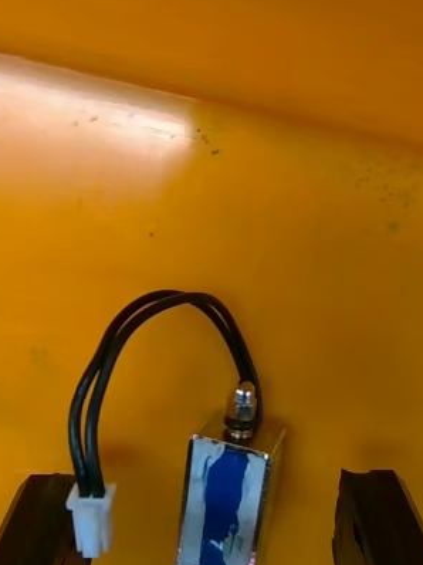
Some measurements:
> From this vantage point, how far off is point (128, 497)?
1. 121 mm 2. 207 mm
1
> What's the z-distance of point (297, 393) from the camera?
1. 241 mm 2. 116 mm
2
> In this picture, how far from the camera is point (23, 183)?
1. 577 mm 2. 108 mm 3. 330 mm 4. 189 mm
2
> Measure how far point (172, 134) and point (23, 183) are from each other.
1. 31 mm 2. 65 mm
1
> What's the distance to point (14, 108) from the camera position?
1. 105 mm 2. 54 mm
1
